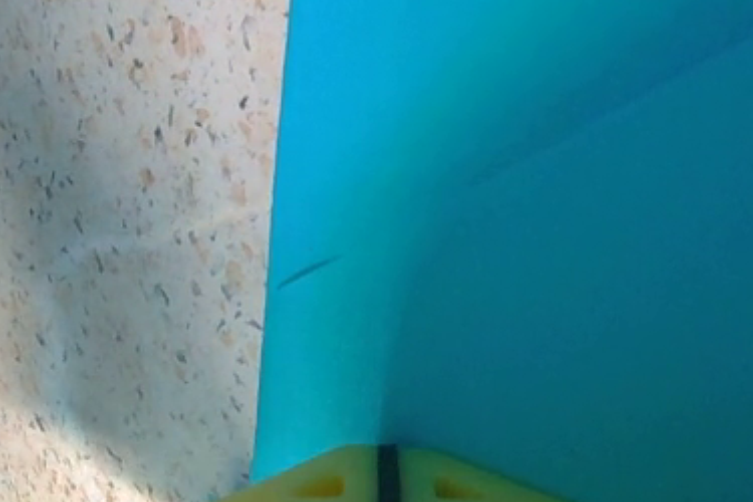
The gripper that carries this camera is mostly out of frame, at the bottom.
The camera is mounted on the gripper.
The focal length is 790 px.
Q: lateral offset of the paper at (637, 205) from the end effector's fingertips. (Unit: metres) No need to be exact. 0.02 to the right
